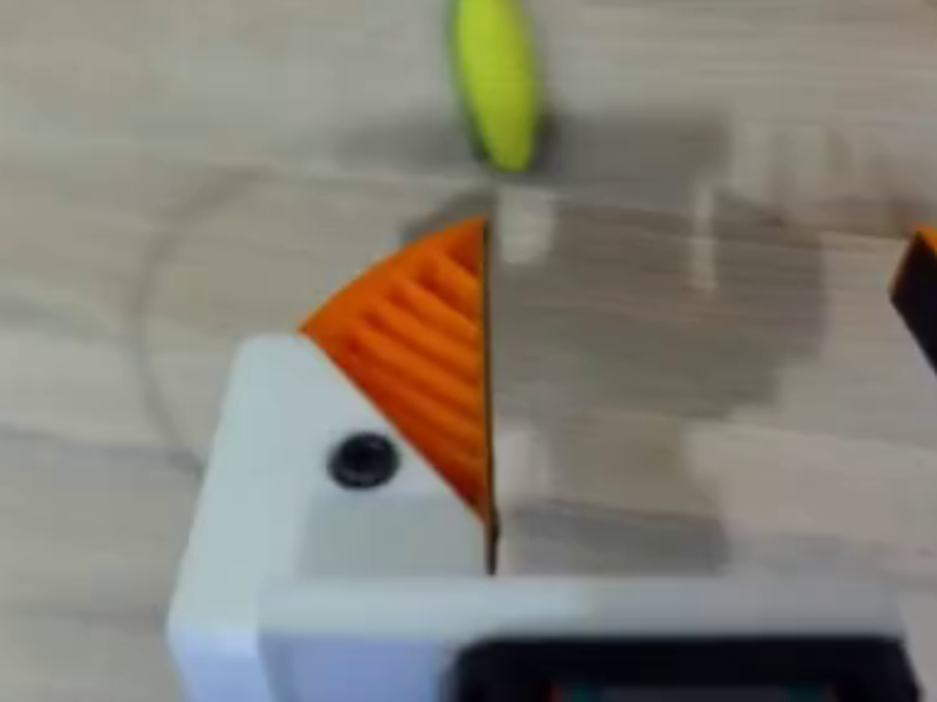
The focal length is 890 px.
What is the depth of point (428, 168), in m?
0.424
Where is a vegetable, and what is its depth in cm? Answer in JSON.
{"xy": [489, 62], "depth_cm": 38.7}
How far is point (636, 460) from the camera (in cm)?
40.9
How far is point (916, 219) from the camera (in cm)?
41.4
